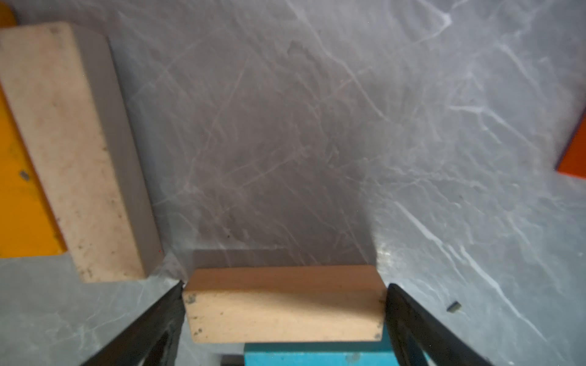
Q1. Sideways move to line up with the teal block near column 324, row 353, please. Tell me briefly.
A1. I'd say 1.8 centimetres to the right.

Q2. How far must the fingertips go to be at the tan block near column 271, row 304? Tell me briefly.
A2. About 0.9 centimetres straight-line.

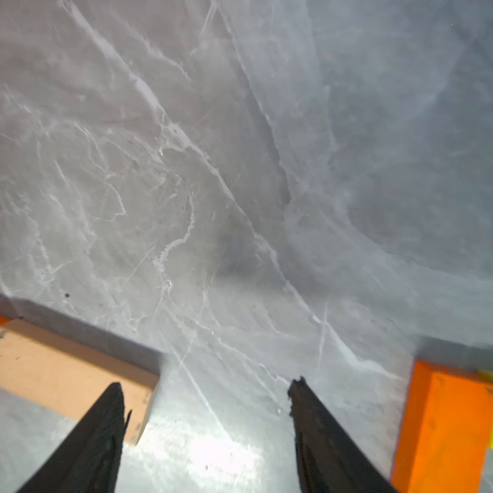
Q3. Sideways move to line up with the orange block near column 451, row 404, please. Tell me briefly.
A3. I'd say 10.9 centimetres to the right.

